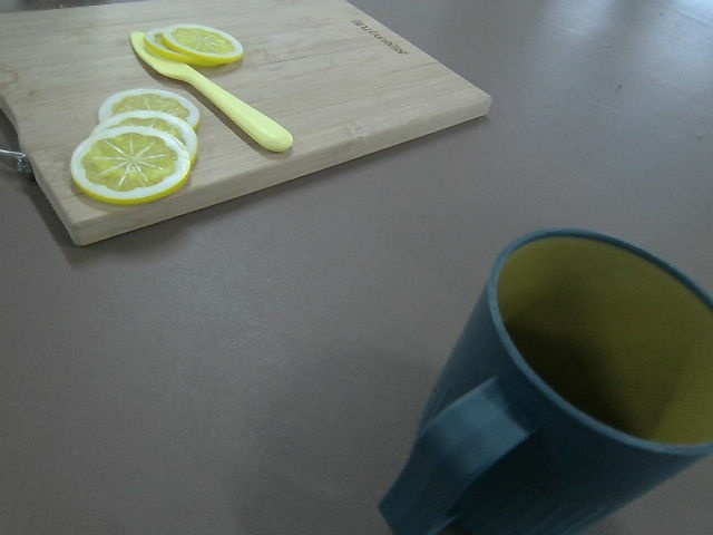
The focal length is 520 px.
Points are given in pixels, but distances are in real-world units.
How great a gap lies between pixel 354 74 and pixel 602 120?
23.3 centimetres

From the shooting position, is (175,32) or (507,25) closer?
(175,32)

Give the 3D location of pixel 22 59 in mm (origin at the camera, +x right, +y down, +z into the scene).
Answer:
(-218, -137, 335)

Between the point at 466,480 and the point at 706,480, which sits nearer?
the point at 466,480

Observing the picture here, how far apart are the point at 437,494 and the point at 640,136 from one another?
434 millimetres

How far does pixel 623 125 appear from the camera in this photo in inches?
18.49

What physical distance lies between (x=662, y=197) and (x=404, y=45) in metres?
0.249

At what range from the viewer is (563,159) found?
0.407 meters

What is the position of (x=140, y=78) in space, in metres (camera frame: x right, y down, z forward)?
(-0.144, -0.128, 0.344)

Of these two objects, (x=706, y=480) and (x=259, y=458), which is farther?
(x=706, y=480)

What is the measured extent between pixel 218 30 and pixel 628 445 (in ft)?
1.291

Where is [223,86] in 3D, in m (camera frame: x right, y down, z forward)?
(-0.092, -0.127, 0.356)

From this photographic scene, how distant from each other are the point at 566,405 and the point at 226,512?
0.127 metres

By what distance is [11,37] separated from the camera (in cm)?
35.2

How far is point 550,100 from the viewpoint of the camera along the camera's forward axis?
1.562ft

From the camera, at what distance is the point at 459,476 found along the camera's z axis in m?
0.133

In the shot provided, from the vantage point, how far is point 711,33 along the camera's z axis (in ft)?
2.388

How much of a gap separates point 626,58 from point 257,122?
48.5 cm

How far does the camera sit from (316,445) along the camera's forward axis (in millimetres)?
212

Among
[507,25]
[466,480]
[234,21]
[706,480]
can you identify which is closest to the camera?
[466,480]

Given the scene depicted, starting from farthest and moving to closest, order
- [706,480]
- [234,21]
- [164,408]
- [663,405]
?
[234,21]
[706,480]
[164,408]
[663,405]

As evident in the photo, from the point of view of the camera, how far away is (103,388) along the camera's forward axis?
211 millimetres

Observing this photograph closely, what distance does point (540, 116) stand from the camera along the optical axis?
45.1 centimetres
